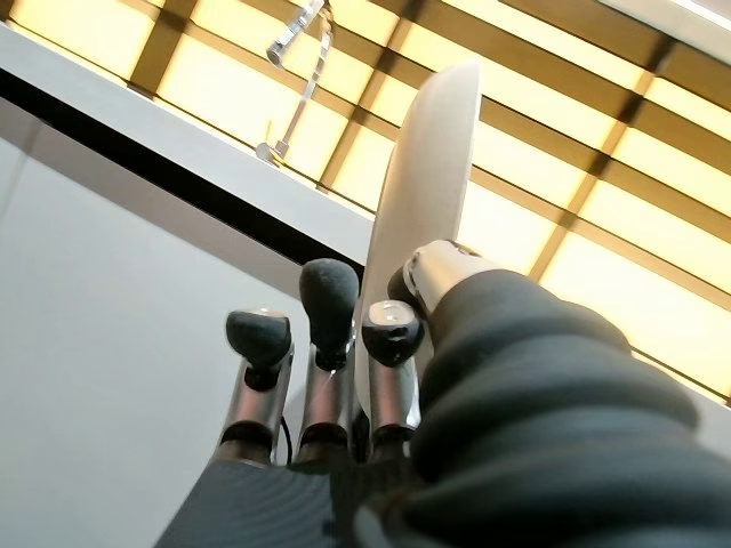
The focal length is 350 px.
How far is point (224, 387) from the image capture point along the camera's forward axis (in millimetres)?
335

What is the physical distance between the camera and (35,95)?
1.172ft

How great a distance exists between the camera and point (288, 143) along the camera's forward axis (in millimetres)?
921

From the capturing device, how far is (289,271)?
0.327 metres

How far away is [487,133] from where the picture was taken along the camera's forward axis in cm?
88.3

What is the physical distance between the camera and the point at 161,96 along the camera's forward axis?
982mm

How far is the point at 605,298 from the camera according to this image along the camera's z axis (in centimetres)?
82.4

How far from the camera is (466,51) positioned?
88.2 centimetres
